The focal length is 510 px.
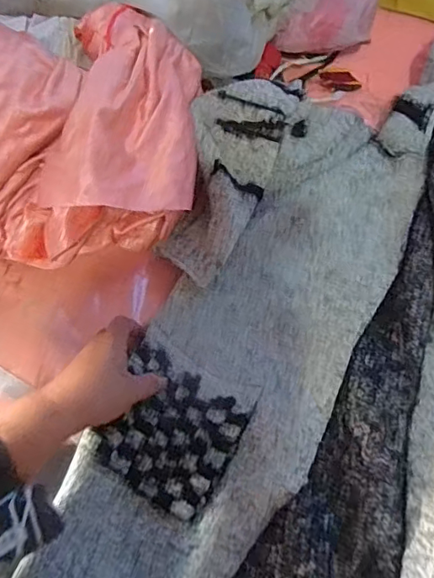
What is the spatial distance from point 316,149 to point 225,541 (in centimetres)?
42.8

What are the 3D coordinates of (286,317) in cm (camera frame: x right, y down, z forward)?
(7.0, 2.3, 57.0)

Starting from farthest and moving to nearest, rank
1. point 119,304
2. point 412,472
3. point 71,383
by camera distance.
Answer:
point 119,304, point 412,472, point 71,383

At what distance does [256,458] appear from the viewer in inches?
20.12

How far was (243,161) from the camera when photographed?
0.60 meters

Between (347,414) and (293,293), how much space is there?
0.13 m

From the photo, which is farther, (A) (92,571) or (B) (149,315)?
(B) (149,315)

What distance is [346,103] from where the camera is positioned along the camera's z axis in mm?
744

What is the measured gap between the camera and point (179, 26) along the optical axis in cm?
60.2

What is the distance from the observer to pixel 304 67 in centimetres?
75.9

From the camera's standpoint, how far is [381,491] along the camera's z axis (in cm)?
50.0

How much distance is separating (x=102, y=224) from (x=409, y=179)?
373 mm

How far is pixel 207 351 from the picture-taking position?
548 millimetres

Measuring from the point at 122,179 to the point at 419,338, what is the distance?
32.8cm

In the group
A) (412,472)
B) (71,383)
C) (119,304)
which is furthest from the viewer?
(119,304)

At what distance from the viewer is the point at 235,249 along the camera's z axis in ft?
1.92

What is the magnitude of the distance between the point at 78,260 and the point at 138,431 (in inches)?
7.59

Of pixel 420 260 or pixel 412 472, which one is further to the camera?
pixel 420 260

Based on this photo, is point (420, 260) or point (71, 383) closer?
point (71, 383)

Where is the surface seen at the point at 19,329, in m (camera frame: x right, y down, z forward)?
(-0.211, 0.039, 0.549)

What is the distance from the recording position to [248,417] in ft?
1.73

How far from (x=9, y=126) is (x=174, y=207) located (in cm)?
19.6

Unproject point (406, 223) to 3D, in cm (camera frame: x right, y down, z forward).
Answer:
(21.3, -8.3, 60.8)
